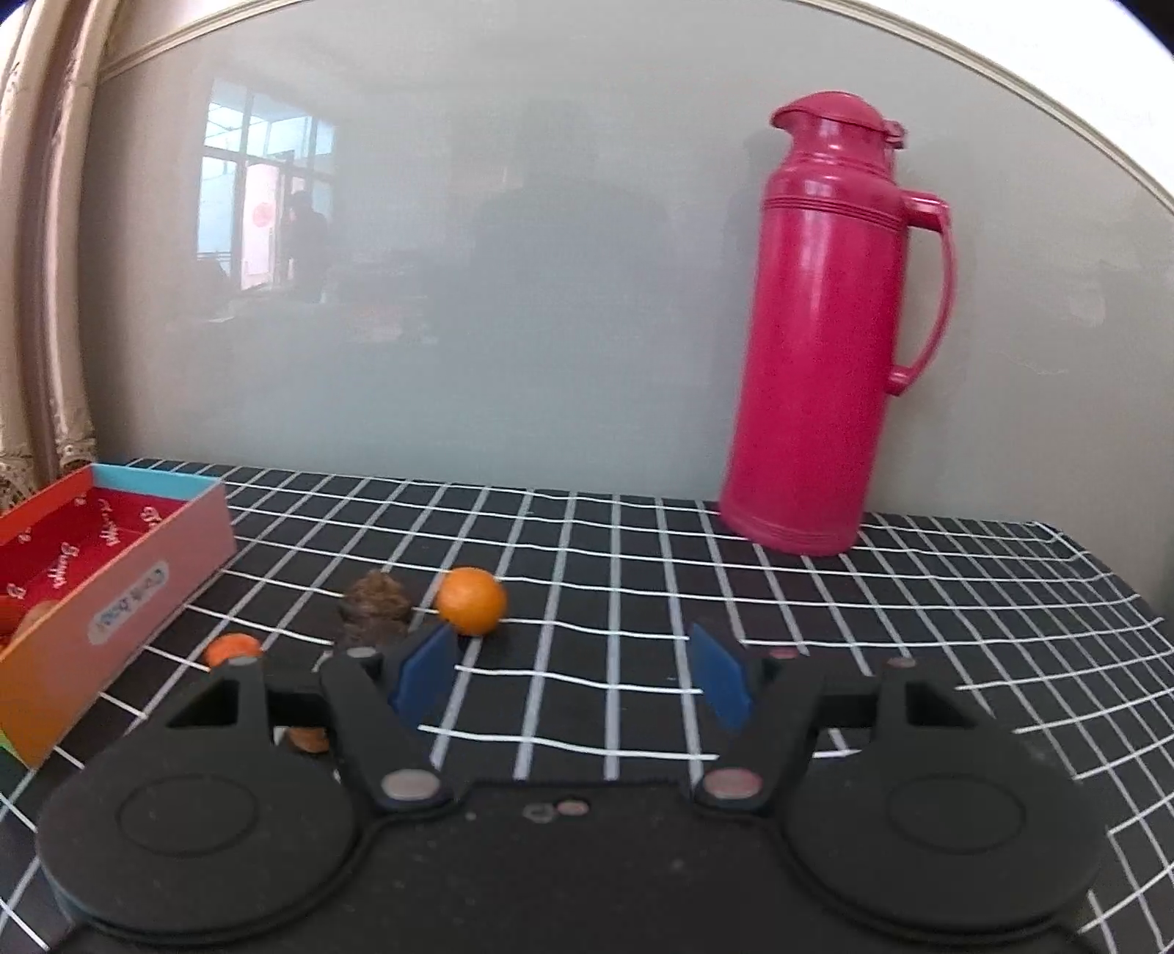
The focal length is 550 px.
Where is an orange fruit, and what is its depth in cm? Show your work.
Location: (470, 597)
Endpoints: (442, 581), (500, 619)
Size in the image = sqrt((500 - 442)^2 + (619 - 581)^2) = 69 px
Physical size: about 3.9 cm
Depth = focal length * physical size / size in the image = 550 * 3.9 / 69 = 31.1 cm
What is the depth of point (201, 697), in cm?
6.9
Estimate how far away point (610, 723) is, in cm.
25.3
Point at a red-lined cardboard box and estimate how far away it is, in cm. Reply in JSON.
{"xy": [132, 548], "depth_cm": 23.5}
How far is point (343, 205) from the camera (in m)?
0.449
